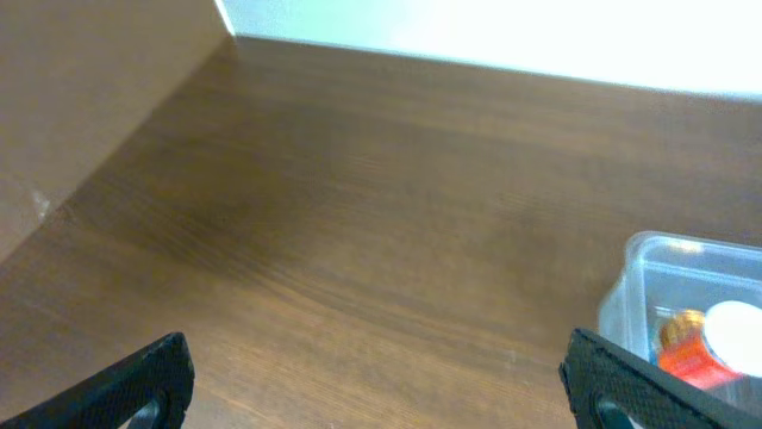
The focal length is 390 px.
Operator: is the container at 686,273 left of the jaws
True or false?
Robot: False
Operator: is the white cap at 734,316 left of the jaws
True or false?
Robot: False
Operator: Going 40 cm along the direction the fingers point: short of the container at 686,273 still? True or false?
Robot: False
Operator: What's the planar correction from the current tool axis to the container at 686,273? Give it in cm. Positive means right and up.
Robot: (22.4, -9.0)
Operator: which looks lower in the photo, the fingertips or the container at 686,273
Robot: The fingertips
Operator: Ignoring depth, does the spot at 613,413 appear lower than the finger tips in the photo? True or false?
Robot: True
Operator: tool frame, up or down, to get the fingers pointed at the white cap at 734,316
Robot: down
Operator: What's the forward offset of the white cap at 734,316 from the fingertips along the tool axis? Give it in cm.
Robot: 8.6
